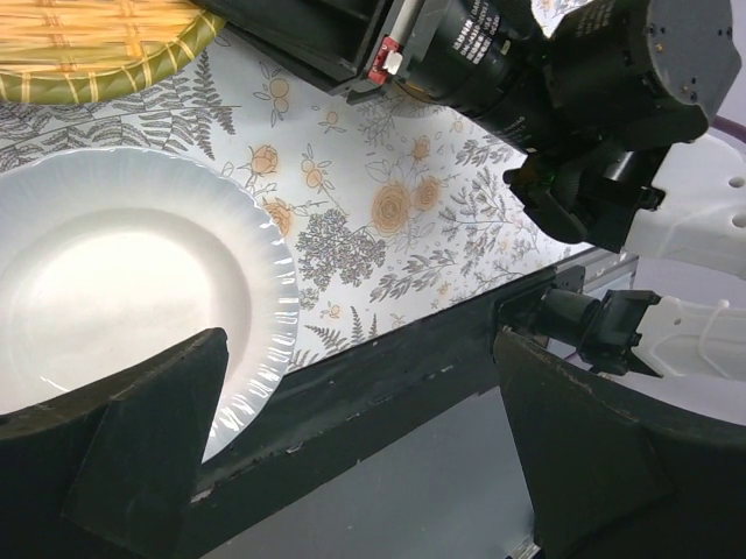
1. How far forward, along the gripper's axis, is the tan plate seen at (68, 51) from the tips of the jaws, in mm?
100 millimeters or so.
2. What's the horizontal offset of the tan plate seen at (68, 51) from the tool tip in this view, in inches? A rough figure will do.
Close to 5 inches to the left.
